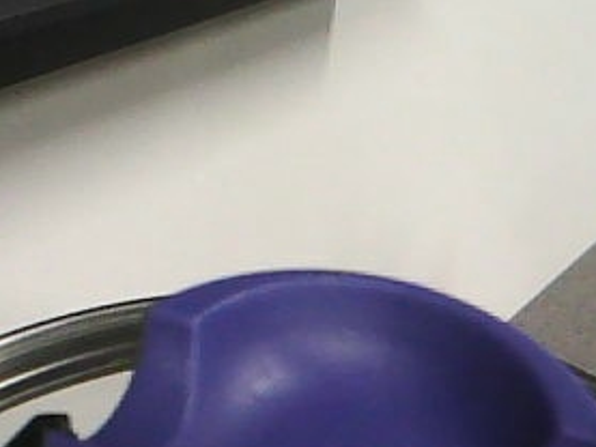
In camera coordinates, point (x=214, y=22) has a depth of 18.1 inches.
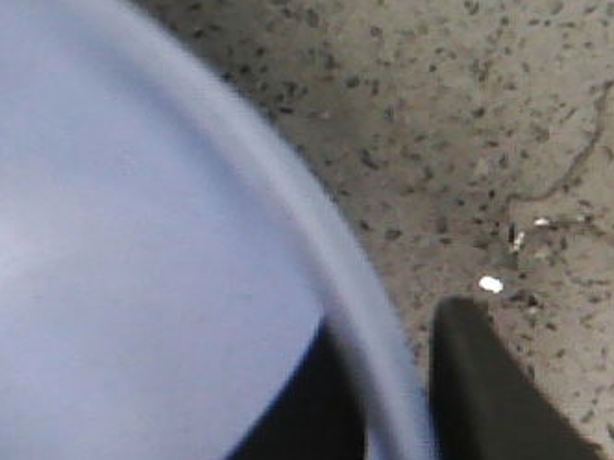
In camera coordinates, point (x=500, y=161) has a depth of 6.5 inches.
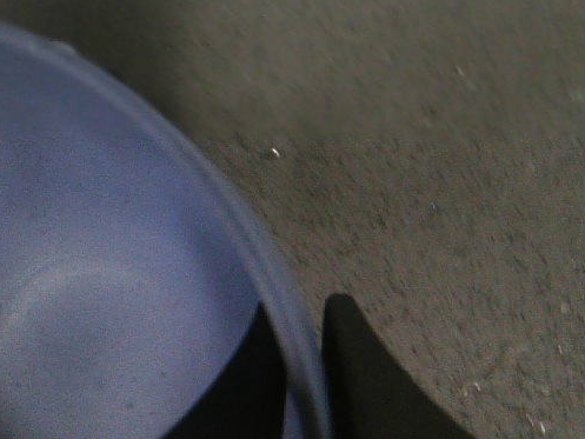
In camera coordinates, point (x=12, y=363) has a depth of 6.3 inches.
